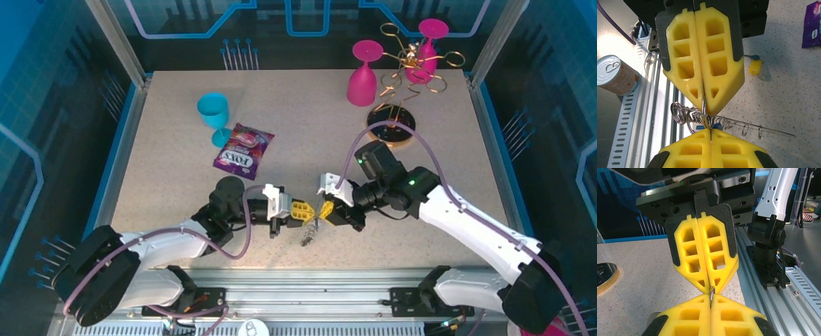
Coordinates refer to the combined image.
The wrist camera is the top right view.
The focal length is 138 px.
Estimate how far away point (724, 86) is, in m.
0.08
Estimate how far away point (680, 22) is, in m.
0.09
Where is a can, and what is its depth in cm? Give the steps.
Position in the image: (616, 75)
Edges: (609, 90), (622, 60)
Size in the image = sqrt((622 - 609)**2 + (90 - 60)**2) = 33 px
True size ~ 7.1 cm
Distance from the camera = focal length * true size / size in the image = 138 * 7.1 / 33 = 29.7 cm
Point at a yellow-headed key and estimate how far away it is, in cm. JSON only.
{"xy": [755, 66], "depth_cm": 29.6}
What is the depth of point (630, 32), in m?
0.42
